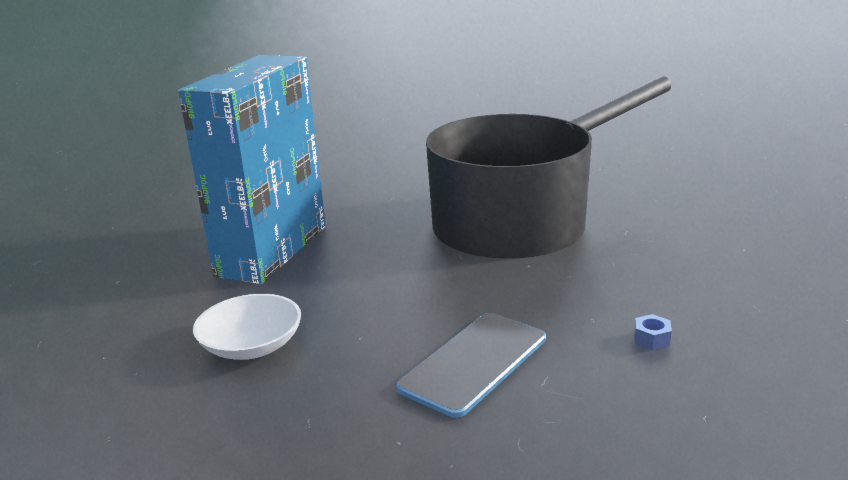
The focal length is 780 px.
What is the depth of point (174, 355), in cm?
76.0
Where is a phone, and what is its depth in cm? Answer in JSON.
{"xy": [471, 364], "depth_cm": 70.8}
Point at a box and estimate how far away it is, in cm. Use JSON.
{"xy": [255, 164], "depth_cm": 84.1}
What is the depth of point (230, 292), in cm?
86.8
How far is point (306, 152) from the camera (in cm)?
94.3
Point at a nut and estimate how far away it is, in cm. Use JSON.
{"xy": [652, 332], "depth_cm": 72.5}
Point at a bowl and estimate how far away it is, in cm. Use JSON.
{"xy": [247, 326], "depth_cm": 79.3}
